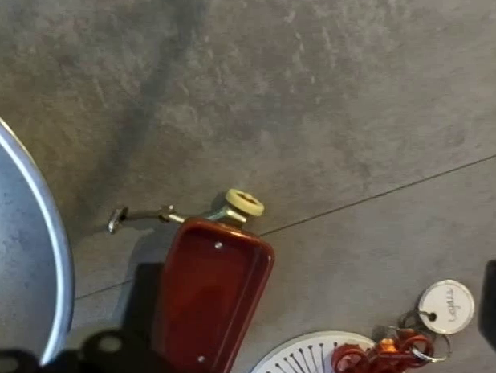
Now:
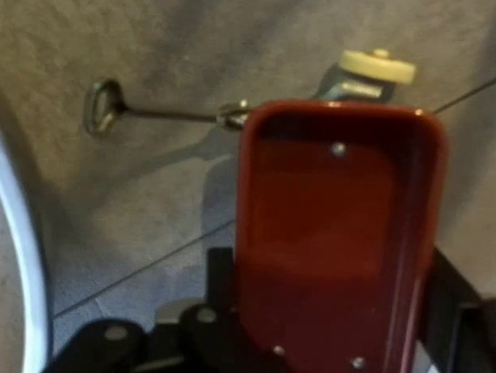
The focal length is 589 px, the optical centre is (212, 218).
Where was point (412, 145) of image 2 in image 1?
[255, 253]
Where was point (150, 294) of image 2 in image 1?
[88, 311]
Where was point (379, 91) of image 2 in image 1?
[244, 218]
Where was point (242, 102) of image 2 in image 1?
[170, 207]
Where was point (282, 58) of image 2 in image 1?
[196, 187]
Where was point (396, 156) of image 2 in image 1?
[251, 259]
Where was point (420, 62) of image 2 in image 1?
[269, 204]
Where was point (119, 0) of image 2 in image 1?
[106, 137]
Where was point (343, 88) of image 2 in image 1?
[227, 213]
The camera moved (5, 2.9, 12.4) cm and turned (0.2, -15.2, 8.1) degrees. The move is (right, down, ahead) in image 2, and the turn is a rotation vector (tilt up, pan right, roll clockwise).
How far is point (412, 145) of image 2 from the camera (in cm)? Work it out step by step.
Same point in image 1: (255, 253)
Lens distortion: small
With the camera's turn undone = (255, 253) rotated by (-0.2, 15.2, -8.1) degrees = (424, 239)
Disparity in y = 239 - 145 = 94 px
Pixels from centre = 239 - 218 = 21 px
Depth = (focal length * move down - pixels from centre * move ahead) / disparity = (589 * 2.9 - 21 * 12.4) / 94 = (1708.1 - 260.4) / 94 = 1447.7 / 94 = 15.4 cm
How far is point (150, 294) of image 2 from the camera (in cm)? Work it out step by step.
Same point in image 1: (88, 311)
Lens distortion: small
With the camera's turn undone = (88, 311) rotated by (-0.2, 15.2, -8.1) degrees = (260, 317)
Disparity in x = 260 - 150 = 110 px
Pixels from centre = 260 - 212 = 48 px
Depth = (focal length * move right - pixels from centre * move ahead) / disparity = (589 * 5 - 48 * 12.4) / 110 = (2945 - 595.2) / 110 = 2349.8 / 110 = 21.4 cm
